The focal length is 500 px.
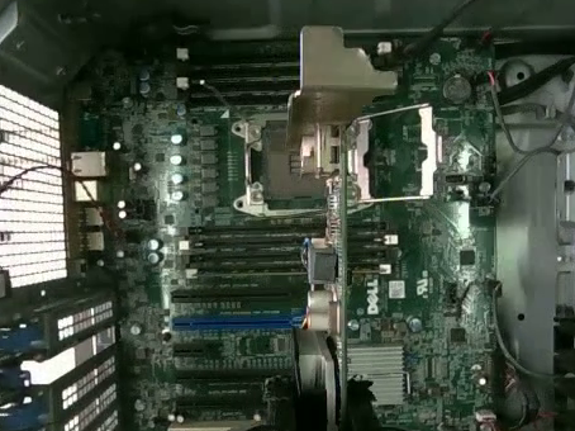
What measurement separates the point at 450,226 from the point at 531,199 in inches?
2.68

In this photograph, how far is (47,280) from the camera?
0.307m

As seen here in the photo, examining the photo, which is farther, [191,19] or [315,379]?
[191,19]

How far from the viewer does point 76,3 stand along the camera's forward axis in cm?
30.4

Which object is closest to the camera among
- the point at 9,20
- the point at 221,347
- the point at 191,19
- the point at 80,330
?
the point at 9,20

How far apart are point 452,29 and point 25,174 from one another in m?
0.301

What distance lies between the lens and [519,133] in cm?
38.2

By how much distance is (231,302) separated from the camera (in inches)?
14.69

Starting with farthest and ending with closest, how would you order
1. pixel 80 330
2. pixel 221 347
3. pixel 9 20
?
pixel 221 347, pixel 80 330, pixel 9 20

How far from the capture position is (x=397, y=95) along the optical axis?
0.374 metres

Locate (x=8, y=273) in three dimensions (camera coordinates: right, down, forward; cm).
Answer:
(-14.2, 2.9, 25.1)

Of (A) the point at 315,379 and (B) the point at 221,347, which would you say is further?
(B) the point at 221,347

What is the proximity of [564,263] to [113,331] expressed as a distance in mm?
347

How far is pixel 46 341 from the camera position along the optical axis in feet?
0.881

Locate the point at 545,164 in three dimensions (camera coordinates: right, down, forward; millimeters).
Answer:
(195, -39, 378)

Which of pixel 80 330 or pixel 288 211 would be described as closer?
pixel 80 330

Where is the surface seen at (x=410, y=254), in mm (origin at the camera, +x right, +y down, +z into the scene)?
(92, 29, 371)

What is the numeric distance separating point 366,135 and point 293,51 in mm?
83

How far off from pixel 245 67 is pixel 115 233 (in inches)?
6.16

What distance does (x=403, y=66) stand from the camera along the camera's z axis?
0.374m

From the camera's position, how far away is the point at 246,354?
0.372 m

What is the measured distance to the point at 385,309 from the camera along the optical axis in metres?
0.371

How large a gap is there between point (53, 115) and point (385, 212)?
0.240m
